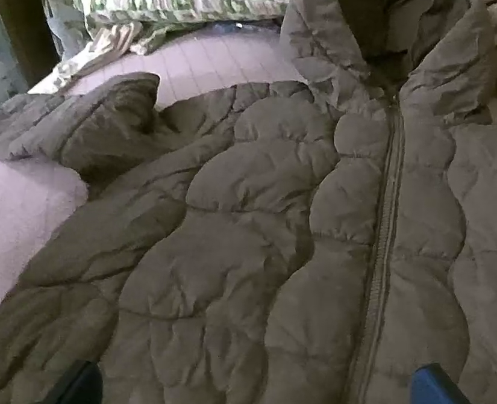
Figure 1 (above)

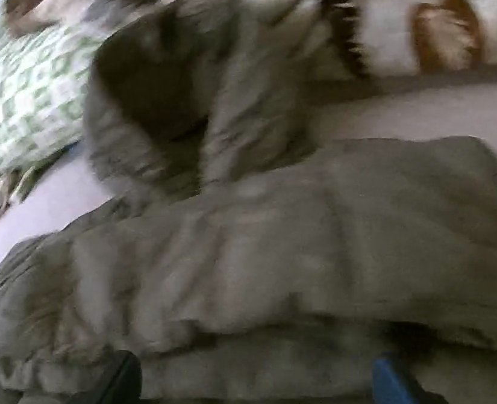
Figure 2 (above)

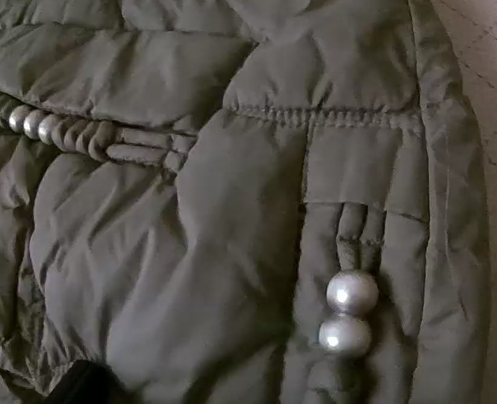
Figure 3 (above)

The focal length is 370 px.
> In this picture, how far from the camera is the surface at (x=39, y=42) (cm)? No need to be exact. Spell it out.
thirteen centimetres
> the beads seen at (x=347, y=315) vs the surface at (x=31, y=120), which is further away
the surface at (x=31, y=120)
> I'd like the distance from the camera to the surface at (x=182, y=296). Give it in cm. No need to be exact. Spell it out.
eight centimetres
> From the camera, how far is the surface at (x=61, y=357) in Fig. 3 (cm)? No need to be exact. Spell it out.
nine centimetres
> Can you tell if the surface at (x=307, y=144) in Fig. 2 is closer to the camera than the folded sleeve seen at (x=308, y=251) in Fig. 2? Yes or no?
no
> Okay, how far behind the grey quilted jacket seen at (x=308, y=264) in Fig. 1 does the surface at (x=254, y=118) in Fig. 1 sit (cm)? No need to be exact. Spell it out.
fourteen centimetres
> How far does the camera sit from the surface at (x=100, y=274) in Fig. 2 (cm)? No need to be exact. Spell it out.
twenty-five centimetres
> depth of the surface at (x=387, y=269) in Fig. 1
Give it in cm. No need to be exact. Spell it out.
twenty-three centimetres
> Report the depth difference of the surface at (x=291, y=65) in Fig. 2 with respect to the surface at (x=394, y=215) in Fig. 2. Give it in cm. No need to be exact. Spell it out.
twenty-one centimetres
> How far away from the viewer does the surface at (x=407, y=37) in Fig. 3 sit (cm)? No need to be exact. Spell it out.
ten centimetres
